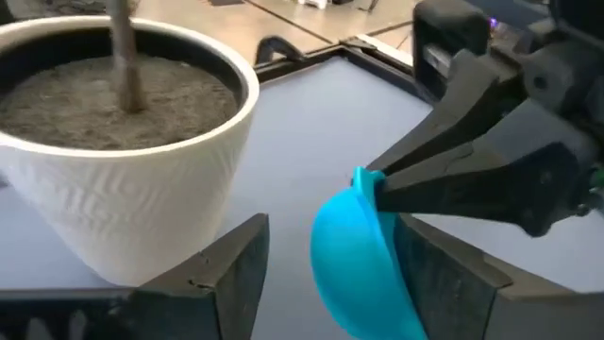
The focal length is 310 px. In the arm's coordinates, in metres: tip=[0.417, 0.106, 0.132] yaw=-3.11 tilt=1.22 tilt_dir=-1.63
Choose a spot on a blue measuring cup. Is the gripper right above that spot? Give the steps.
Blue measuring cup: at (361, 286)
Spot straight below the gripper: (329, 234)
Offset right in the image ≈ 0.012 m
Offset up in the image ≈ -0.017 m
Image right, in the arm's axes = (cos(yaw), sin(yaw)) = (cos(-3.11), sin(-3.11)) = (-1.000, -0.032)
Image up, in the arm's axes = (-sin(yaw), cos(yaw)) = (0.032, -1.000)
Move = offset right × image right + offset up × image up = 0.012 × (-1.000, -0.032) + (-0.017) × (0.032, -1.000) = (-0.013, 0.017) m
Goal = tip + move = (0.417, 0.106) + (-0.013, 0.017) = (0.404, 0.123) m
Distance to move = √((-0.013)² + 0.017²) = 0.021 m
Lined up (within 0.02 m)? 0.021 ≥ 0.02, so no
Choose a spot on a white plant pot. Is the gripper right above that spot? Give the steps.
White plant pot: at (130, 203)
Spot straight below the gripper: (329, 234)
Offset right in the image ≈ -0.079 m
Offset up in the image ≈ 0.019 m
Image right, in the arm's axes = (cos(yaw), sin(yaw)) = (cos(-3.11), sin(-3.11)) = (-1.000, -0.032)
Image up, in the arm's axes = (-sin(yaw), cos(yaw)) = (0.032, -1.000)
Move = offset right × image right + offset up × image up = -0.079 × (-1.000, -0.032) + 0.019 × (0.032, -1.000) = (0.080, -0.016) m
Goal = tip + move = (0.417, 0.106) + (0.080, -0.016) = (0.497, 0.090) m
Distance to move = √(0.080² + (-0.016)²) = 0.082 m
Lined up (within 0.02 m)? 0.082 ≥ 0.02, so no
